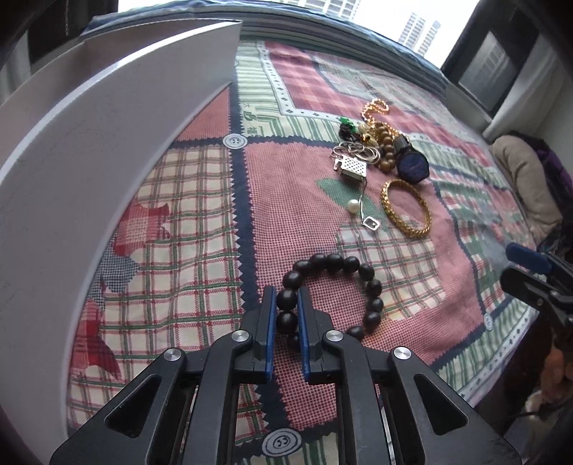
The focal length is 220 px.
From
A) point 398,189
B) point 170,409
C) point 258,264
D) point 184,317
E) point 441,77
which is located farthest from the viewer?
point 441,77

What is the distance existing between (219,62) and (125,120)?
0.525 feet

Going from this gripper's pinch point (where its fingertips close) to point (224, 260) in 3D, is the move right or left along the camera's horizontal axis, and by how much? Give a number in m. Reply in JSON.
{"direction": "left", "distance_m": 0.038}

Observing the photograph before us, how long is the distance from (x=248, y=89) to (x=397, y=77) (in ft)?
1.71

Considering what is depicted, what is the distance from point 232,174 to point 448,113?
0.77 meters

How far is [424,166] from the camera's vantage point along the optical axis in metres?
0.21

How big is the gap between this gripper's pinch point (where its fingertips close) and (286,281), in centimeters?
0.8

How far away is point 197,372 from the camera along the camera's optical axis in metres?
0.06

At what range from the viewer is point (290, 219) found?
16.3cm

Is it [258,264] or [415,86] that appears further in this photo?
[415,86]

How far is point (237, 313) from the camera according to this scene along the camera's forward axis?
0.12 meters

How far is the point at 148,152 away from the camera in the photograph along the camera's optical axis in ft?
0.47

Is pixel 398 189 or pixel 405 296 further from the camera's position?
pixel 398 189

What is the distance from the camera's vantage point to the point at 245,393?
96 millimetres

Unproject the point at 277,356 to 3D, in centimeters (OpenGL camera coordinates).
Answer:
(-0.4, -6.8, -11.3)

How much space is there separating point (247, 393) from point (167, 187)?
5.95 inches

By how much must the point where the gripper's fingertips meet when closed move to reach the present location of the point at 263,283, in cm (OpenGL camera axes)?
(-1.3, 0.6, -0.4)

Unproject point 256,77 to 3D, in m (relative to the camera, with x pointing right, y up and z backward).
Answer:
(-0.043, 0.245, -0.274)

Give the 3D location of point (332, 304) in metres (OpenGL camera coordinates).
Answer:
(0.031, -0.044, -0.138)

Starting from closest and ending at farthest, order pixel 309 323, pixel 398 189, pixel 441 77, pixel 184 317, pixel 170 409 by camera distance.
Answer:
pixel 170 409 → pixel 309 323 → pixel 184 317 → pixel 398 189 → pixel 441 77

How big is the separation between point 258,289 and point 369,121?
28.1 centimetres

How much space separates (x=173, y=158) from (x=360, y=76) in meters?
0.45

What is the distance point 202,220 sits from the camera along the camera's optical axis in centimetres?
14.5

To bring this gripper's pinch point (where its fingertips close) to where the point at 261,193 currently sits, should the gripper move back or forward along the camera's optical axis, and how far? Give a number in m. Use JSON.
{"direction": "forward", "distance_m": 0.037}

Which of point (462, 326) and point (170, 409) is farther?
point (462, 326)

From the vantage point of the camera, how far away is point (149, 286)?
0.12 metres

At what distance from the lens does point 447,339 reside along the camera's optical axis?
13.7cm
